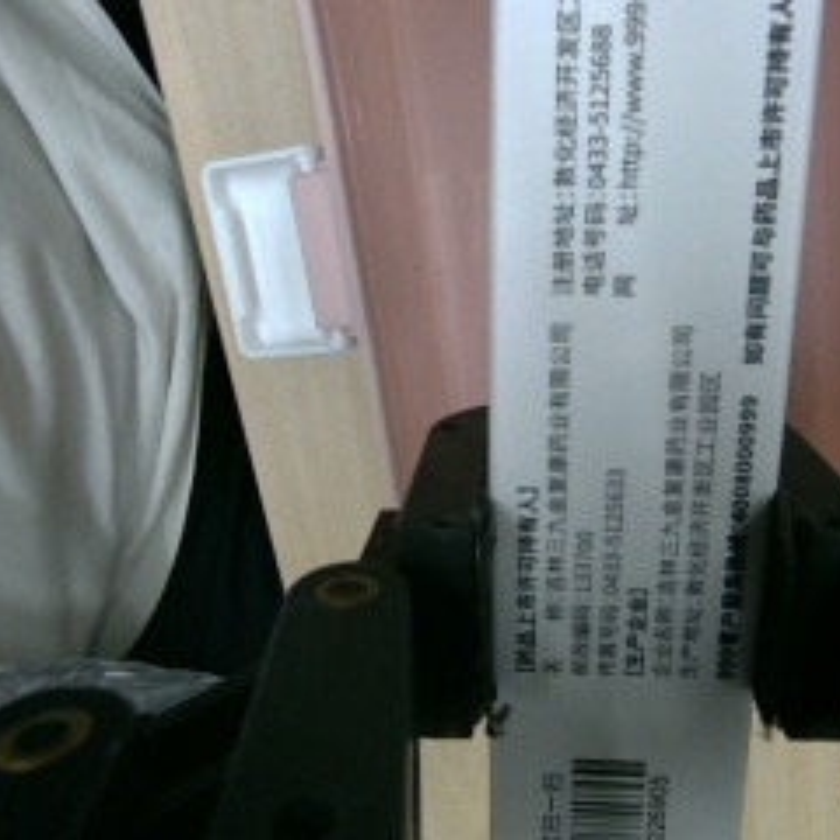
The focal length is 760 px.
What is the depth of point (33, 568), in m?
0.307
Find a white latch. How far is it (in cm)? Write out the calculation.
Pixel: (267, 190)
Opposite edges: (262, 155), (301, 351)
Size in pixels = sqrt((301 - 262)^2 + (351 - 155)^2) = 200 px
Real size ≈ 4.5 cm
Depth = focal length * real size / size in pixels = 760 * 4.5 / 200 = 17.1 cm
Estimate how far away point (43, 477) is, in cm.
29.5
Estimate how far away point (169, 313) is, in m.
0.323
